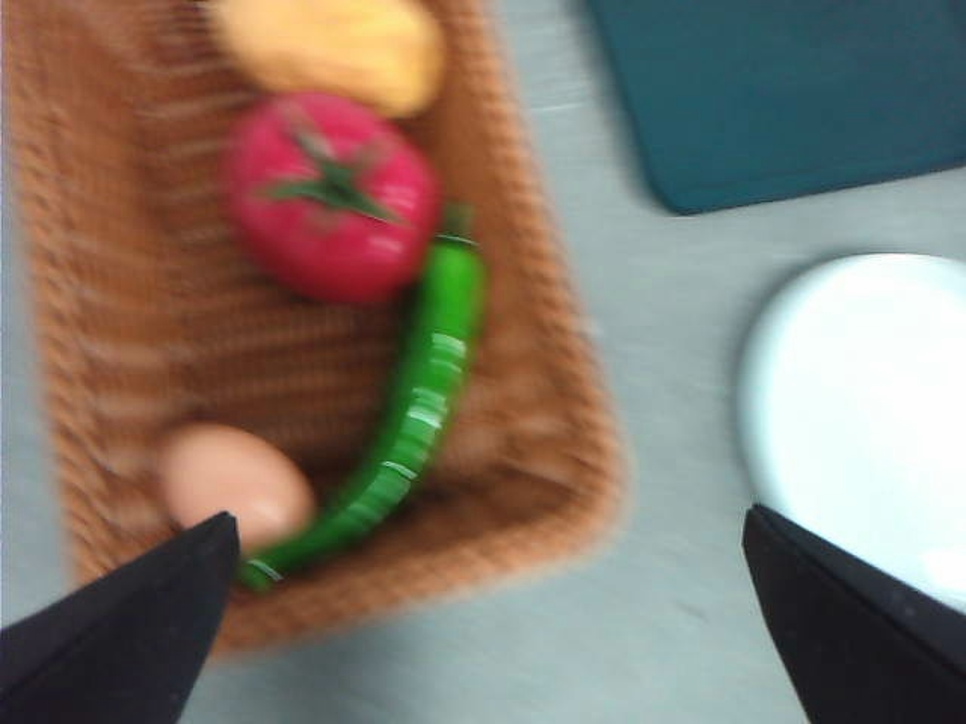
From the camera's view, if the gripper moved a little leftward, would the space between it and the tomato at pixel (334,196) get larger or smaller?
smaller
Which side of the photo is the tomato at pixel (334,196) on, right or left?
left
